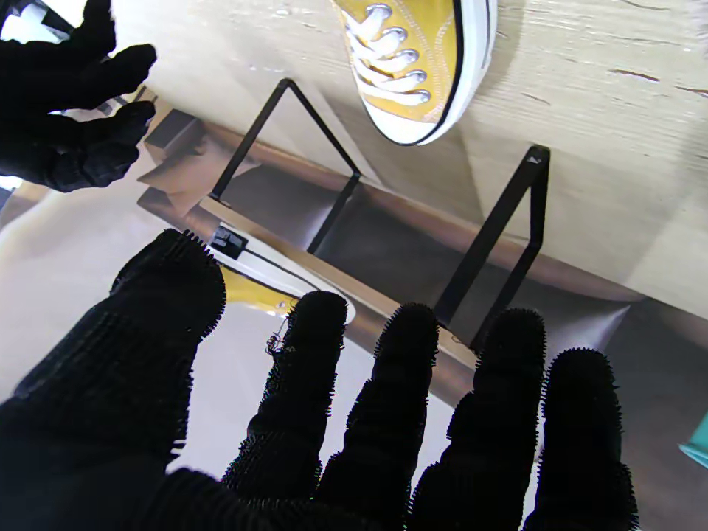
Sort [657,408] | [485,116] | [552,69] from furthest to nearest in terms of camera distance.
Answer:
1. [657,408]
2. [485,116]
3. [552,69]

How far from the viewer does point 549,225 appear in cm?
40.7

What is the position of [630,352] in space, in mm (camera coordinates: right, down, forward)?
(291, 91, 425)

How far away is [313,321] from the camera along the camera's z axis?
0.12m

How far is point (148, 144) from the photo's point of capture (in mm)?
801

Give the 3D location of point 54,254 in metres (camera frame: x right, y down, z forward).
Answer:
(-0.568, -0.020, 0.750)

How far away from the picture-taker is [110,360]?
0.06 metres

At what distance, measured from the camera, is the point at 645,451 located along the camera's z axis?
38.6 centimetres

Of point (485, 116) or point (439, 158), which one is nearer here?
point (485, 116)

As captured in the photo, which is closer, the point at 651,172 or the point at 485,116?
the point at 651,172

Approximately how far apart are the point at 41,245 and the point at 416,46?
851 millimetres

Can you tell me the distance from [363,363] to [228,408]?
21.4 centimetres

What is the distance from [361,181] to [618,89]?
0.43m

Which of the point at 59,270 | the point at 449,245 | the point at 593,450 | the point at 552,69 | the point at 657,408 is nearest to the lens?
the point at 593,450

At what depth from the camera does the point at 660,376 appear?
1.333 ft

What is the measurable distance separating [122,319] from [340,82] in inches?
14.71

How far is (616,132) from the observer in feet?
0.81

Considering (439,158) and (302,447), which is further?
(439,158)

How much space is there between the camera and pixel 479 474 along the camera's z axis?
9.5cm

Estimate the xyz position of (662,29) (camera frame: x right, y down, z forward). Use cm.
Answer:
(13.1, -10.1, 17.7)

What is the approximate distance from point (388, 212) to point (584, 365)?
1.648 feet

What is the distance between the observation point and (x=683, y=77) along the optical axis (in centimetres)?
19.1

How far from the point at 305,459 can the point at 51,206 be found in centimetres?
92.0
